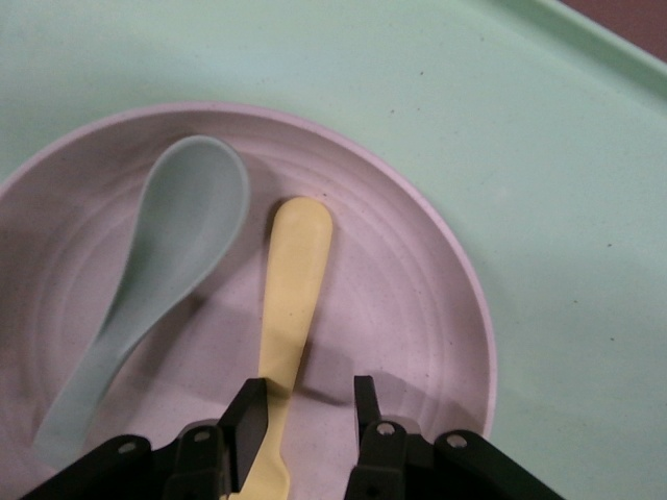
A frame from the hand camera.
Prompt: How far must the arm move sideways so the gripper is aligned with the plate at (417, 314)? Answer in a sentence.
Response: The sideways correction needed to align the end effector with the plate at (417, 314) is 44 mm to the right.

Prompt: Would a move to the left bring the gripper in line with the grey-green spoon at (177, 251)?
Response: yes

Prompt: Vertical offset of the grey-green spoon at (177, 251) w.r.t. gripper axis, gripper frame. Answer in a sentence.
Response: Relative to where the jaws point in the wrist view, the grey-green spoon at (177, 251) is 61 mm up.

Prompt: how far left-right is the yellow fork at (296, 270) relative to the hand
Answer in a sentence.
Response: The side-to-side move that centers the gripper on the yellow fork at (296, 270) is 4 mm to the left.

